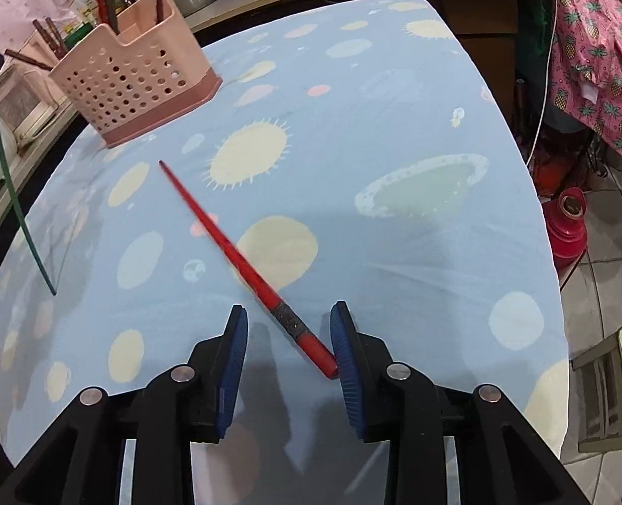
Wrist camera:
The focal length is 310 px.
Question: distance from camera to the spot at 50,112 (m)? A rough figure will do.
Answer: 0.51

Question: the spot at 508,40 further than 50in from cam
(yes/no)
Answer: no

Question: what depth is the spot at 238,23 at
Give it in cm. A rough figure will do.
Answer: 53

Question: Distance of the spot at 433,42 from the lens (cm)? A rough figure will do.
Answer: 23

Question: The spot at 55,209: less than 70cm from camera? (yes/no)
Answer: yes

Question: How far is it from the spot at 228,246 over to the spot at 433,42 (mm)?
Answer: 258

